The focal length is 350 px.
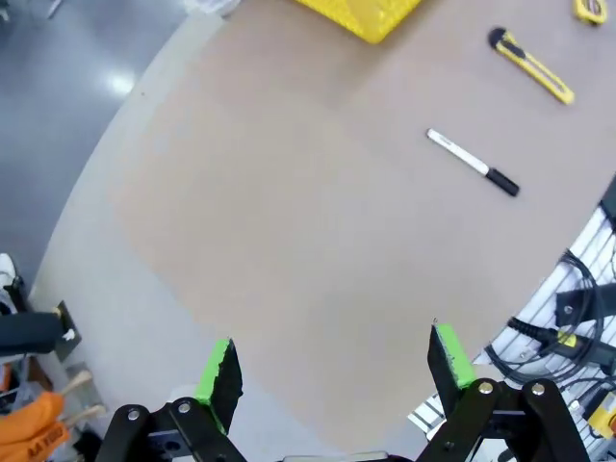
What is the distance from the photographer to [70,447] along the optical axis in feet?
5.724

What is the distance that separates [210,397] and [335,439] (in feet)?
1.371

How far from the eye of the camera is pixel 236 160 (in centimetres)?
47.4

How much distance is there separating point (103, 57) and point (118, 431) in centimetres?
230.4

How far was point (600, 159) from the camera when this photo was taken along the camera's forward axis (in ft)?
1.118

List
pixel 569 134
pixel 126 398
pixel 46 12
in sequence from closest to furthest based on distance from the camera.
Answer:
pixel 569 134 → pixel 126 398 → pixel 46 12

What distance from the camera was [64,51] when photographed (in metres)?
1.821

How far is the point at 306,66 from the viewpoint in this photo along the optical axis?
444 mm

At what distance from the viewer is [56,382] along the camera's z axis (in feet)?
6.067

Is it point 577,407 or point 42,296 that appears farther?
point 42,296

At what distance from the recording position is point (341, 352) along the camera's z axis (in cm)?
43.9

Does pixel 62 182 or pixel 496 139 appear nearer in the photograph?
pixel 496 139

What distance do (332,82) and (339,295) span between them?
0.282 meters

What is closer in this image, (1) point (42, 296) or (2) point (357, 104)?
(2) point (357, 104)

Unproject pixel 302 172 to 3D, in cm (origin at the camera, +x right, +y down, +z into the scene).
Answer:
(-0.4, -8.0, 44.9)

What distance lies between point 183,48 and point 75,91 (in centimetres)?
89.1

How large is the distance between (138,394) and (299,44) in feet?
6.128

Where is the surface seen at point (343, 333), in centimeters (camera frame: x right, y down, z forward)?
(4.8, 12.9, 43.8)

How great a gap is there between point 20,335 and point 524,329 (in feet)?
7.042

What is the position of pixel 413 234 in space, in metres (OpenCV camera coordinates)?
(0.132, 0.000, 0.414)

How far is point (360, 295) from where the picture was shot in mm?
432

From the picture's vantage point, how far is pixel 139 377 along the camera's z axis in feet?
5.260

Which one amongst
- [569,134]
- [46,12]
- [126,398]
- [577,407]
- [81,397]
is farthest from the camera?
[46,12]
